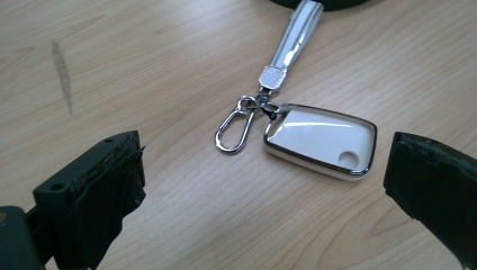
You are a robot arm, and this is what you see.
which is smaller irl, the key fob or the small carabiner the small carabiner
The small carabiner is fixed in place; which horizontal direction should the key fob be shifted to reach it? left
